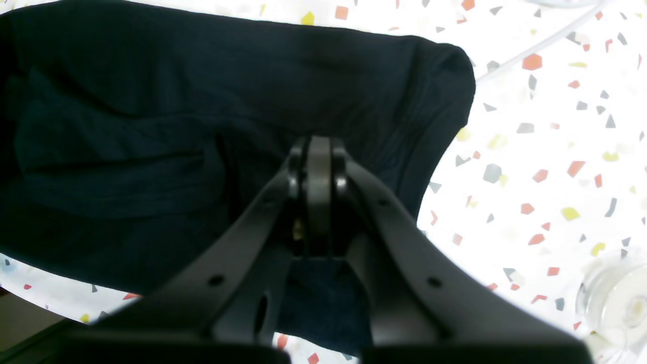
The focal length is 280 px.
**Question:** If I'm looking through this camera, how far away is pixel [312, 334]? Spell it out.
**Answer:** eight inches

**Question:** If I'm looking through this camera, how far away is pixel [481, 261]? Spell it out.
**Answer:** eight inches

**Question:** If I'm looking through this camera, how far away is pixel [175, 232]? Spell it out.
**Answer:** eight inches

**Question:** If I'm looking through this camera, how far away is pixel [7, 210]? Spell it out.
**Answer:** seven inches

**Question:** If I'm looking through this camera, how far away is pixel [413, 71]? Spell it out.
**Answer:** seven inches

